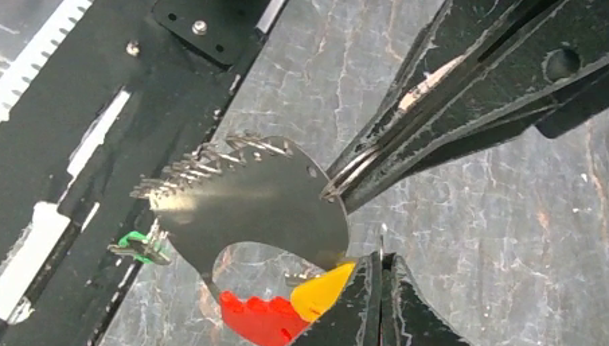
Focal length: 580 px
Prompt: Figure out whether pixel x=145, y=323 or pixel x=508, y=189 is nearer the camera. Tell me briefly.
Response: Closer: pixel x=145, y=323

Prompt: distance from camera to pixel x=428, y=89? Tell me briefly.
Response: The camera is 15.3 cm from pixel x=428, y=89.

Prompt: How far is pixel x=105, y=0 from where the picture was taken? Tell me briefly.
Response: Close to 44.6 cm.

Prompt: Guess how far pixel x=467, y=41 is from the lens. Tell me briefly.
Response: The camera is 14.6 cm from pixel x=467, y=41.

